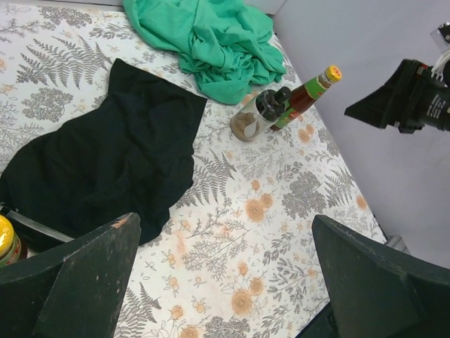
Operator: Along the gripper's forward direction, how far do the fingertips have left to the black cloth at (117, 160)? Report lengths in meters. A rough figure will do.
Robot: About 0.19 m, forward only.
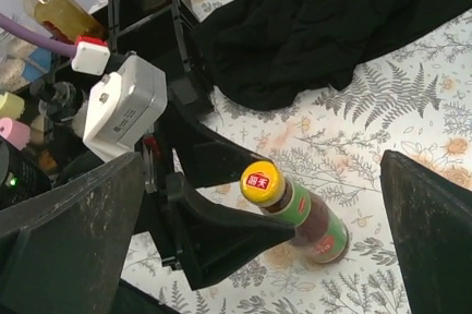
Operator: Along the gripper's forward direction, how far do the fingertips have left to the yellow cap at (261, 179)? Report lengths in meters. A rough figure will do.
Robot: About 0.08 m, forward only.
